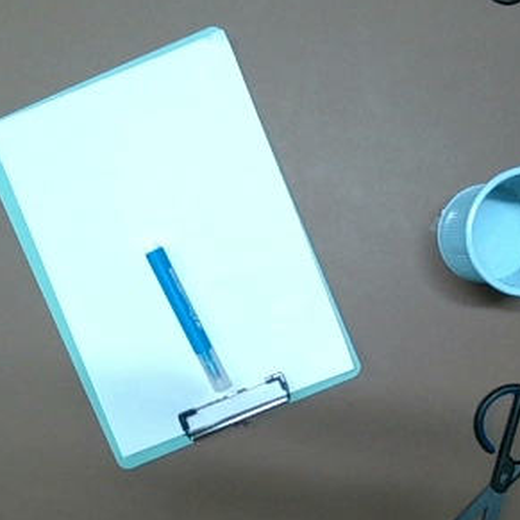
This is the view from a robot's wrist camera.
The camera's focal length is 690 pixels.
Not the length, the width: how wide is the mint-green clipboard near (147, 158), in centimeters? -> roughly 21.9 cm
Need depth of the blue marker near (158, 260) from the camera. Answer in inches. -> Roughly 22.2 in from the viewpoint.
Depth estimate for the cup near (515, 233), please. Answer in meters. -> 0.553 m or so.
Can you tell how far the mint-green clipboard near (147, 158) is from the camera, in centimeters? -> The depth is 56.5 cm.
